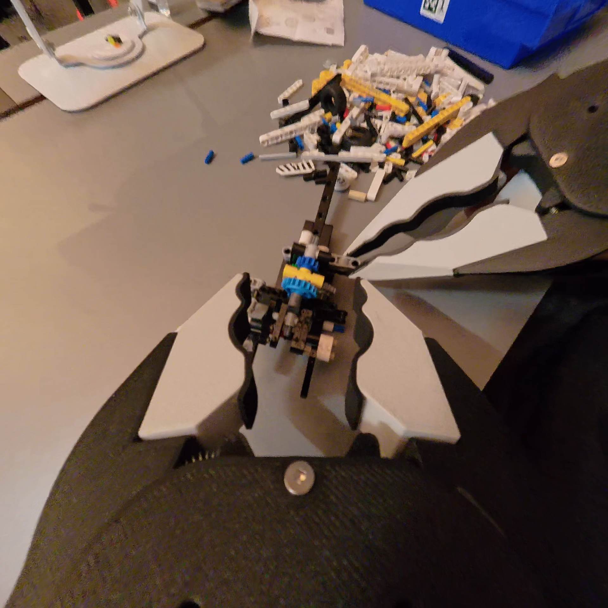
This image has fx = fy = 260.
- the folded paper sheet @ x=296, y=19 distance from lens: 358mm.
- Euclidean the blue bin @ x=493, y=29–the toy-brick gear assembly @ x=301, y=296: 434mm.
- which farther pixel x=498, y=256 or the blue bin @ x=493, y=29: The blue bin @ x=493, y=29.
- pixel x=366, y=70 depth value: 308mm.
- distance from the folded paper sheet @ x=296, y=19 to the grey desk @ x=98, y=246: 408mm.
- farther one between the toy-brick gear assembly @ x=301, y=296 and the grey desk @ x=98, y=246: The grey desk.
- farther target (pixel x=29, y=122, pixel x=554, y=434): Pixel x=29, y=122.
